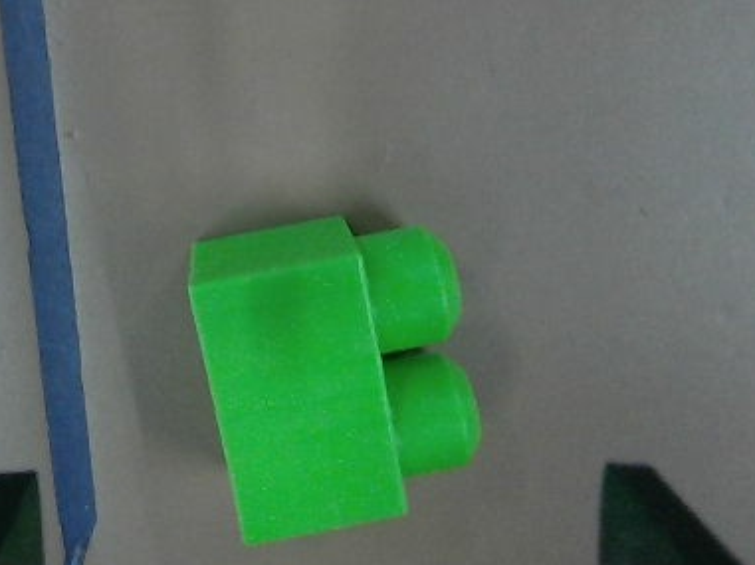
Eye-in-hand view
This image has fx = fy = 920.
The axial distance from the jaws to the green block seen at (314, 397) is 3.7 centimeters.
